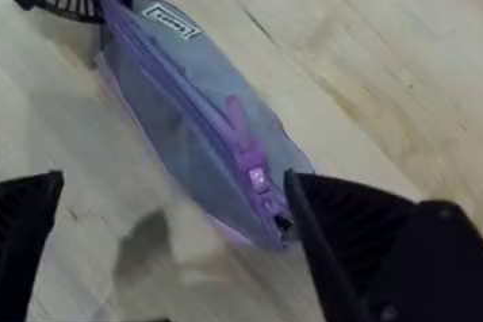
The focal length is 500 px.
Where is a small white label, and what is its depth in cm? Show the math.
Location: (156, 12)
Edge pixels: (149, 8), (195, 35)
Size in the image = √((195 - 149)² + (35 - 8)²) = 53 px
True size ≈ 3.7 cm
Distance = focal length × true size / size in the image = 500 × 3.7 / 53 = 34.9 cm
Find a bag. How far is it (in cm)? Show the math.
Location: (225, 148)
Edge pixels: (100, 0), (291, 225)
Size in the image = √((291 - 100)² + (225 - 0)²) = 295 px
True size ≈ 18.5 cm
Distance = focal length × true size / size in the image = 500 × 18.5 / 295 = 31.4 cm
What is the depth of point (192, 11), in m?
0.406
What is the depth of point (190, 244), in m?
0.378
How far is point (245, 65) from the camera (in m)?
0.394
